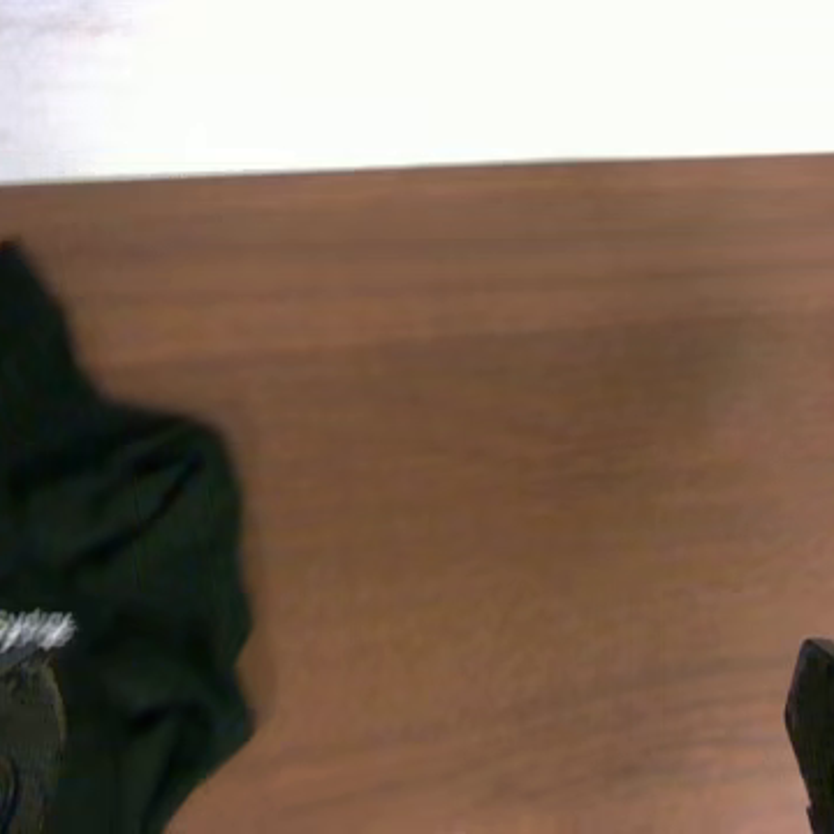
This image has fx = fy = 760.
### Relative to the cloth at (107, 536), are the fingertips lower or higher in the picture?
lower

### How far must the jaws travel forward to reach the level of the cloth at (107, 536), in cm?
25.0 centimetres

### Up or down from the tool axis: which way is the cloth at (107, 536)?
down

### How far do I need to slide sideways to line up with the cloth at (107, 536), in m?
left 0.166 metres

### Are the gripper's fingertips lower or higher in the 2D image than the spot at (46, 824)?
higher

